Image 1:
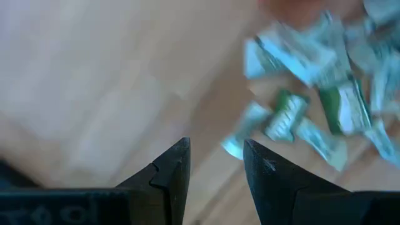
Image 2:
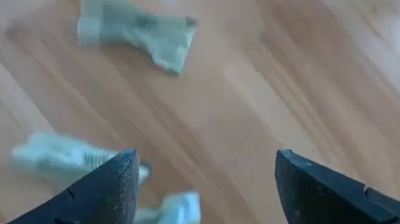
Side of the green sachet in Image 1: right.
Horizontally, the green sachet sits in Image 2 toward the left.
